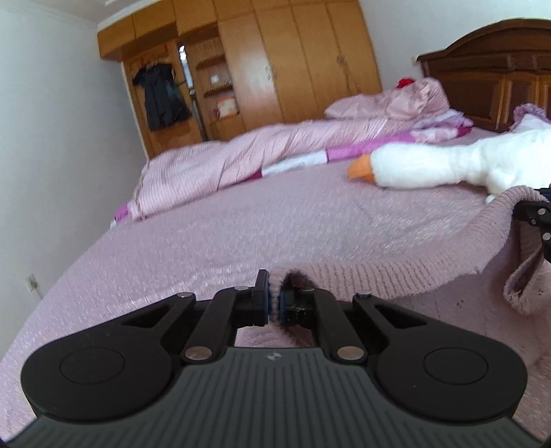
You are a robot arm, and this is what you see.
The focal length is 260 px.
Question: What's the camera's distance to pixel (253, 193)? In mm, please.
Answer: 868 mm.

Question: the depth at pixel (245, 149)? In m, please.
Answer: 1.034 m from the camera.

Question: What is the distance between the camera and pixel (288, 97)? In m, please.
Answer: It's roughly 2.435 m from the lens.

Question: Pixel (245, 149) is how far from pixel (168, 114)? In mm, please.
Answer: About 2081 mm apart.

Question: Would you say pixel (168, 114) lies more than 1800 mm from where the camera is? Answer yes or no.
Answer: yes

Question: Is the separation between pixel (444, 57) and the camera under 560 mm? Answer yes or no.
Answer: no

